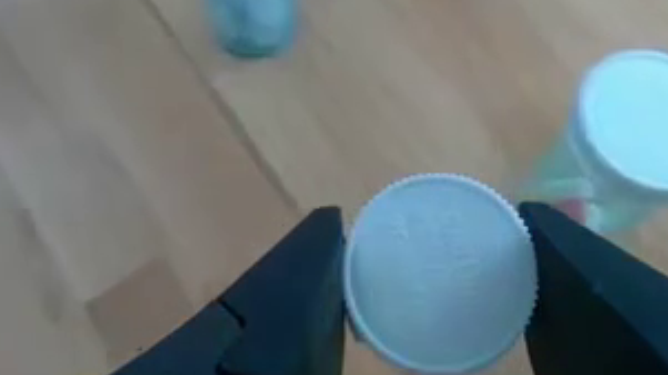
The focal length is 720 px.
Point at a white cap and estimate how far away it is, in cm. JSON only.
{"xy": [440, 267], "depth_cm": 9.5}
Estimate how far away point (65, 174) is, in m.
0.325
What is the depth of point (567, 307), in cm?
8.2
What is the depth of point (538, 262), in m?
0.092
